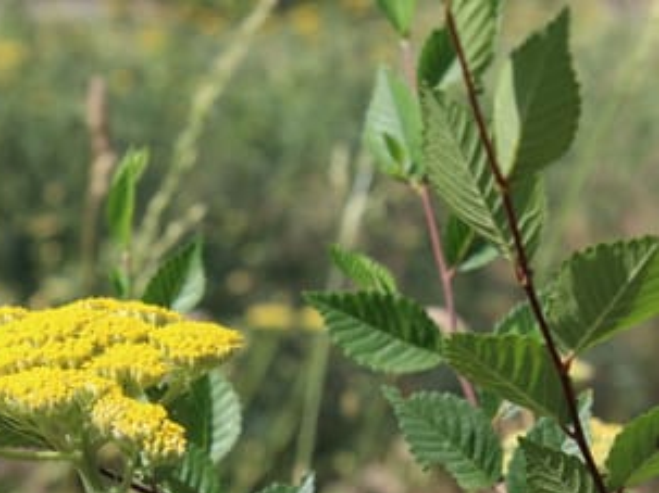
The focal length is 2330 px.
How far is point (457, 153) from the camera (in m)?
0.473
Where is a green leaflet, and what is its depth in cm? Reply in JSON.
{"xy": [536, 103], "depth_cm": 45.9}
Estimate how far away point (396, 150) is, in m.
0.650
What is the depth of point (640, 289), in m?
0.478
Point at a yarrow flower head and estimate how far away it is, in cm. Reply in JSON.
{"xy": [66, 376], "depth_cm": 52.6}
